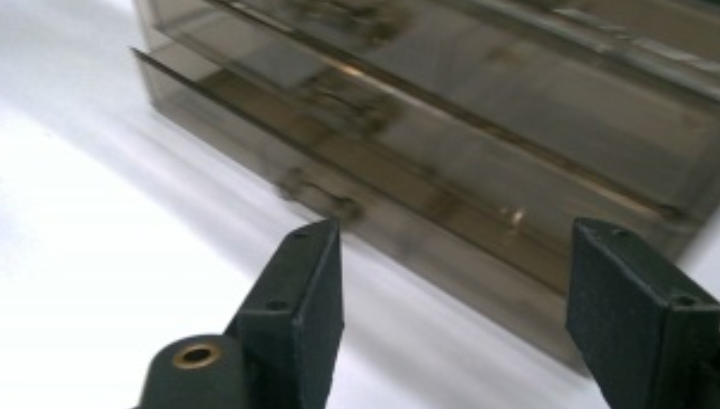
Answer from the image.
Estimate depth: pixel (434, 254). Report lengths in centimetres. about 19.7 centimetres
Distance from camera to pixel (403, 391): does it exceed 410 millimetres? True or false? false
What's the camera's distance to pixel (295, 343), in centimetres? about 6.7 centimetres
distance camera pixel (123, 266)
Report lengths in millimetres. about 199 millimetres
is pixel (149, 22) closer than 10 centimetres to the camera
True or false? false
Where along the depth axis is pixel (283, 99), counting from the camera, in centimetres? about 20.6 centimetres
